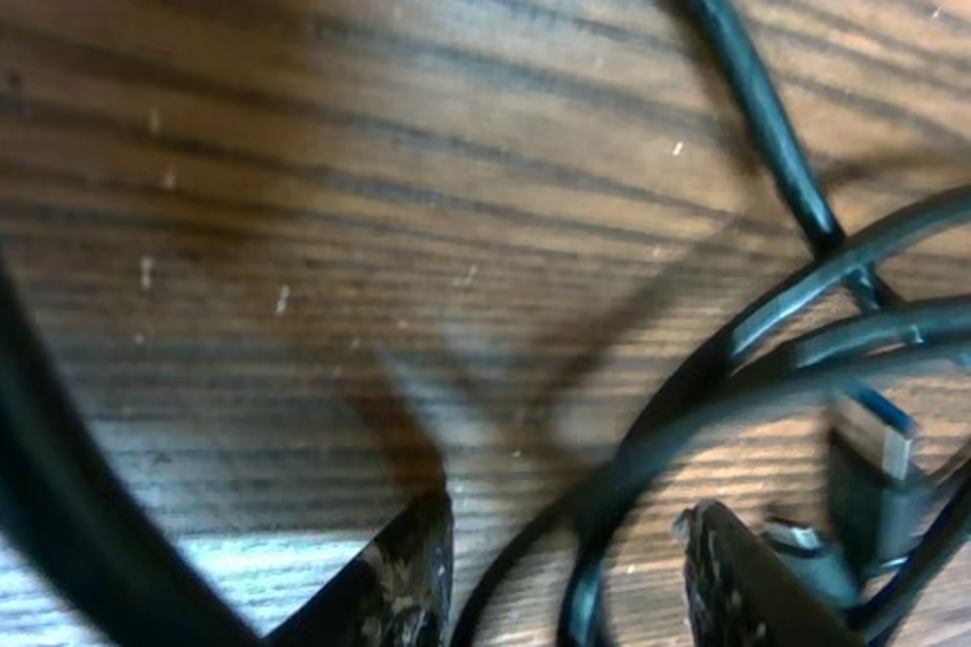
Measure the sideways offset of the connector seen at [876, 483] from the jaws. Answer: It's 5.8 cm to the right.
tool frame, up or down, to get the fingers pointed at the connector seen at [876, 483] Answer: Move down.
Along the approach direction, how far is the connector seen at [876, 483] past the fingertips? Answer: About 3.2 cm along the axis.
